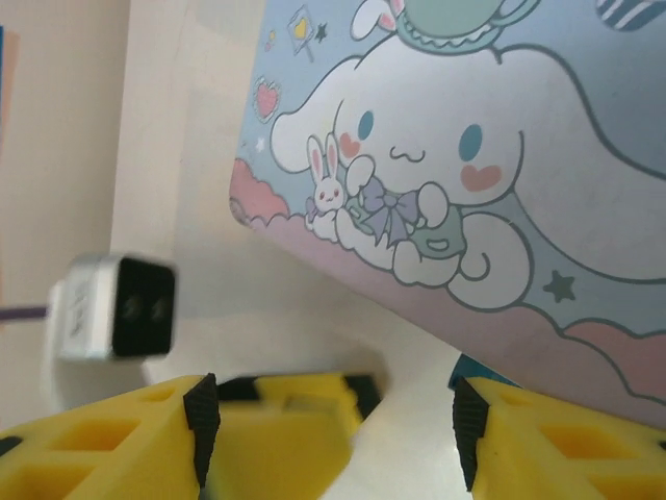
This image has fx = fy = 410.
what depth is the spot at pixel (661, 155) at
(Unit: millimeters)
65

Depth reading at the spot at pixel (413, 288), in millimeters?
101

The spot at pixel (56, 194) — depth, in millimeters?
595

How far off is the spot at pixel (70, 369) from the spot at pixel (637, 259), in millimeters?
184

